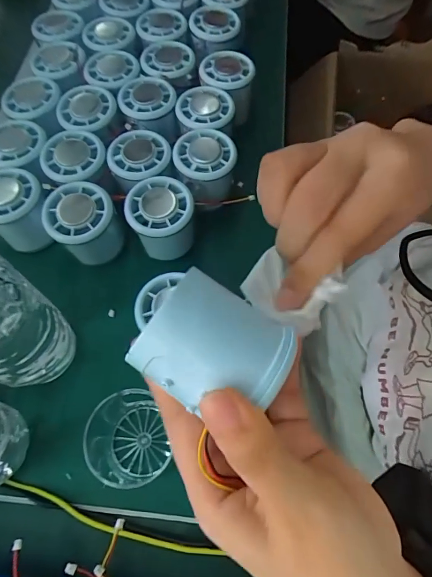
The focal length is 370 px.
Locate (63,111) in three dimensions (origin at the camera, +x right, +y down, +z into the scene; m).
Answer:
(-0.148, -0.171, 0.360)

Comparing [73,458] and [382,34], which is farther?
[382,34]

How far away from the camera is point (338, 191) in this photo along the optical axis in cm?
16.5

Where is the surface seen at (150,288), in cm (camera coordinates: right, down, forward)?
(-4.9, 0.0, 27.9)

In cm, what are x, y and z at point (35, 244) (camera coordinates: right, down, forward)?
(-16.8, -4.1, 34.7)

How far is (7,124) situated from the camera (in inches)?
14.03

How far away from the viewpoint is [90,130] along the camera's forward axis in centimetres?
35.3

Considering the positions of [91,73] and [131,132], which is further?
[91,73]

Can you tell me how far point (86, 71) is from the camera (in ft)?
1.277

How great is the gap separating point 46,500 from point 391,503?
9.02 inches

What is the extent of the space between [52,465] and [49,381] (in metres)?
0.062

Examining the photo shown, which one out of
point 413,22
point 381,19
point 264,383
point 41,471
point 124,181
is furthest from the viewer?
point 413,22

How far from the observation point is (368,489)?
17.8 cm

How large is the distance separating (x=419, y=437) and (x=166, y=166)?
285 millimetres

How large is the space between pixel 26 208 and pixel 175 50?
236 mm

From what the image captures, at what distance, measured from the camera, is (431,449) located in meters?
0.222

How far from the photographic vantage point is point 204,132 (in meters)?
0.346

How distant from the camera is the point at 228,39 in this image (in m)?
0.414

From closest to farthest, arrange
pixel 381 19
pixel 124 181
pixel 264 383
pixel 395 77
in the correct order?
1. pixel 264 383
2. pixel 124 181
3. pixel 395 77
4. pixel 381 19

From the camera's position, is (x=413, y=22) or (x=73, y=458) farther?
(x=413, y=22)

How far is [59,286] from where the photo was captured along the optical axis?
1.093ft

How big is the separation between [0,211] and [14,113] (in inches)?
4.62

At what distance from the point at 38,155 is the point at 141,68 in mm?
146
